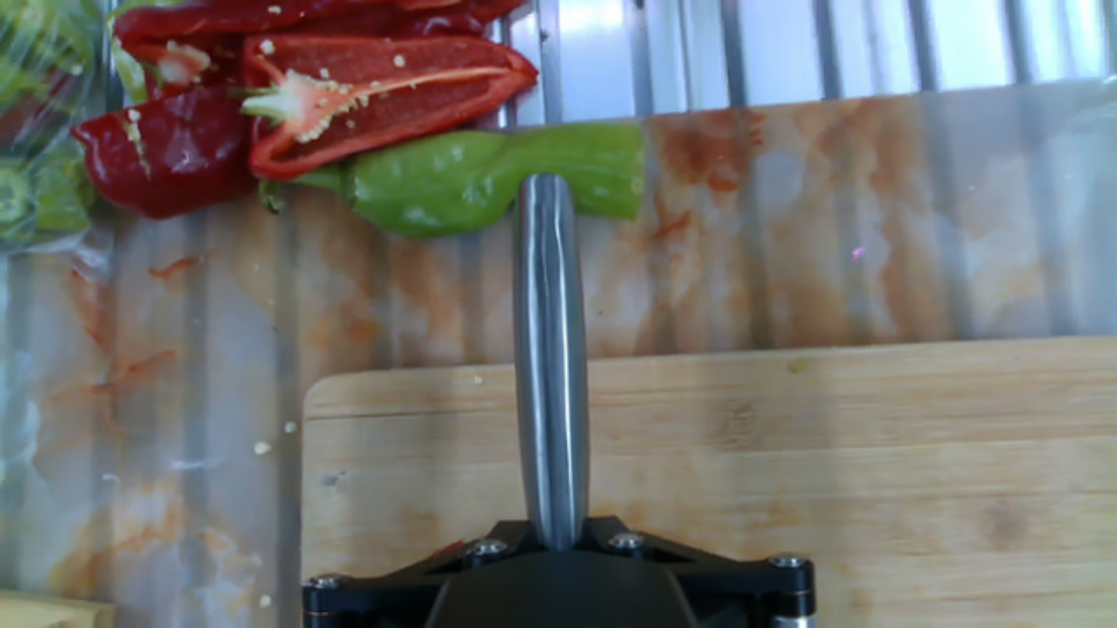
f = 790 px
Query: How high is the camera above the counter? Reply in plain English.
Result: The lens's height over the counter is 32.9 centimetres.
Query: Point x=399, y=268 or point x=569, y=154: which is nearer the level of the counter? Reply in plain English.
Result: Of point x=399, y=268 and point x=569, y=154, point x=399, y=268 is lower.
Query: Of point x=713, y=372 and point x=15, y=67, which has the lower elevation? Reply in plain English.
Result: Of point x=713, y=372 and point x=15, y=67, point x=713, y=372 is lower.
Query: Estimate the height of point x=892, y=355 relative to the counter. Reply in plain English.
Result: Point x=892, y=355 is 1.6 centimetres above the counter.
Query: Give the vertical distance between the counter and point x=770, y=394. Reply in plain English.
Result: Relative to the counter, the height of point x=770, y=394 is 1.6 centimetres.
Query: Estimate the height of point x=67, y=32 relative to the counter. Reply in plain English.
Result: Relative to the counter, the height of point x=67, y=32 is 2.7 centimetres.
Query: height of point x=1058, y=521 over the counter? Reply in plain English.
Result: Measured up from the counter, point x=1058, y=521 is at 1.6 centimetres.
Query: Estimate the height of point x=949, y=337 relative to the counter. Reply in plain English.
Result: Relative to the counter, the height of point x=949, y=337 is 0.0 centimetres.
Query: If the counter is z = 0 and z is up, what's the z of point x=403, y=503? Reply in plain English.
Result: Measured up from the counter, point x=403, y=503 is at 1.6 centimetres.
